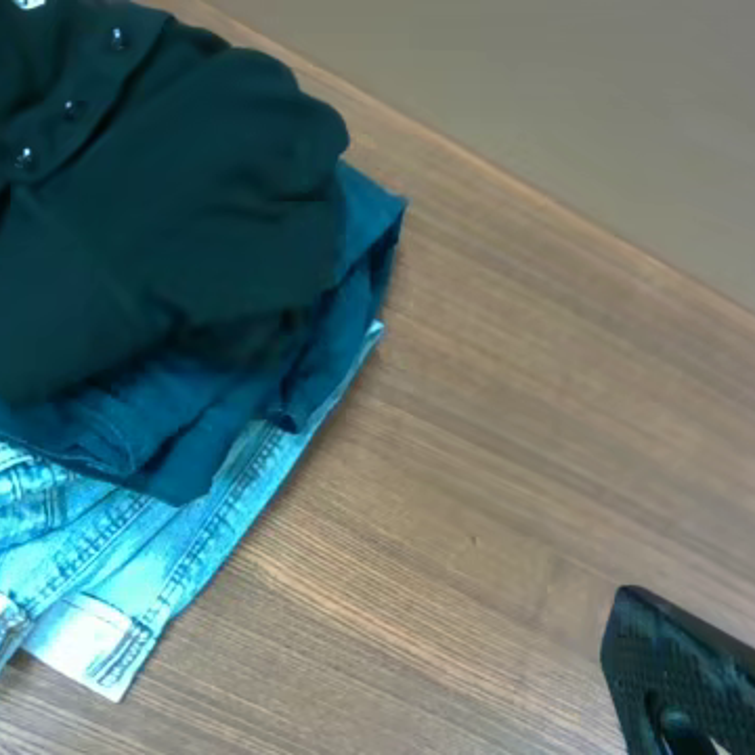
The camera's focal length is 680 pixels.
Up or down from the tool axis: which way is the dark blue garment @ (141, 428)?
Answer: down
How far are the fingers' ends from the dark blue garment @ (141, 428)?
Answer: 0.195 m
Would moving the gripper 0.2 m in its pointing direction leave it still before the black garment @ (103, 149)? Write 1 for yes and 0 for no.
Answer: 1
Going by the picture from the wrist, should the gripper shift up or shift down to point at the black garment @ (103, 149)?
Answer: up
